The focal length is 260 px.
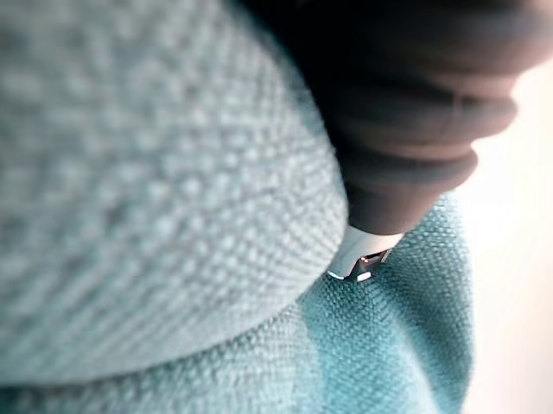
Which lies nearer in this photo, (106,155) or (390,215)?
(106,155)

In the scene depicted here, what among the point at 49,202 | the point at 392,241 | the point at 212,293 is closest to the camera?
the point at 49,202

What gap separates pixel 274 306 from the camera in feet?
0.262

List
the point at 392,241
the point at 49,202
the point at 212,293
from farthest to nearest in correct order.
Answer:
the point at 392,241, the point at 212,293, the point at 49,202

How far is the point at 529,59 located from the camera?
0.053m

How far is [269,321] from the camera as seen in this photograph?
86 mm

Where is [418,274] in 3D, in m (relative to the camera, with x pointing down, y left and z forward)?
(0.022, -0.048, 0.094)

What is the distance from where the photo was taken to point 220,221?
0.184 feet

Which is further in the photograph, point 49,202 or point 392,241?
point 392,241

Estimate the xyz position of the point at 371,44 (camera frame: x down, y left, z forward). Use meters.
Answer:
(-0.036, -0.018, 0.055)

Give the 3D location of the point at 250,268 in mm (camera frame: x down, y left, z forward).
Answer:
(14, 9, 68)

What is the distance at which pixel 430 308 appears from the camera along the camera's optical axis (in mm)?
96

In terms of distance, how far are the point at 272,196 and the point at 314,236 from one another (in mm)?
20

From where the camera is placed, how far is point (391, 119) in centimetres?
6.0

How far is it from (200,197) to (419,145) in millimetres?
53

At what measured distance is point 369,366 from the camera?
0.093m

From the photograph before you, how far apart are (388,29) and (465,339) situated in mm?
102

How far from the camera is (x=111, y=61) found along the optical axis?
43 mm

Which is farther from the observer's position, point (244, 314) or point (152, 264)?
point (244, 314)

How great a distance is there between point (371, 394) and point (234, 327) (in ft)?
0.201

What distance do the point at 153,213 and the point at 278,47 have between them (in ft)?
0.150

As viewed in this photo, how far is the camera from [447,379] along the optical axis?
102 millimetres

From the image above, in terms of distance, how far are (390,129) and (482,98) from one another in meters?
0.019
